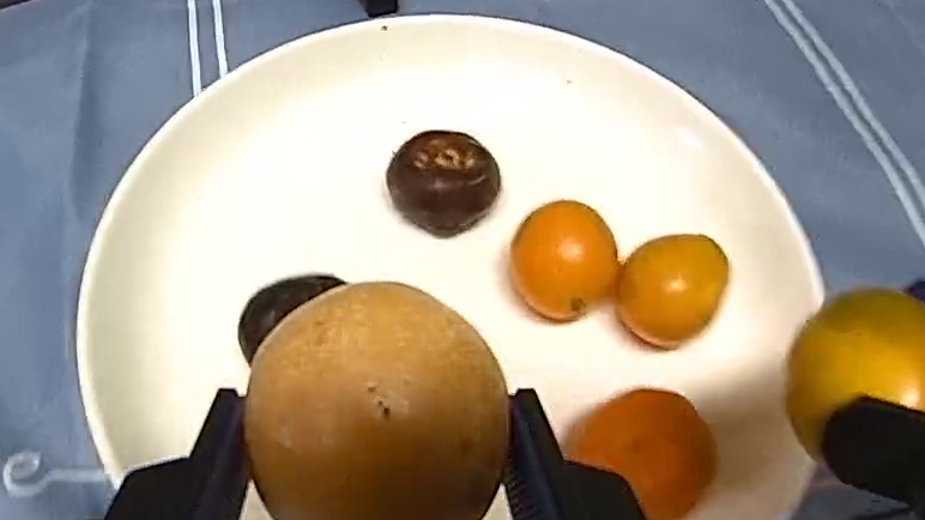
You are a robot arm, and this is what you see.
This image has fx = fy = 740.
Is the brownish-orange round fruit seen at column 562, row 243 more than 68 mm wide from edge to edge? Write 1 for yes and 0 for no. 0
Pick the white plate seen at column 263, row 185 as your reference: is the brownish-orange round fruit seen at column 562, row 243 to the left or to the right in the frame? Right.
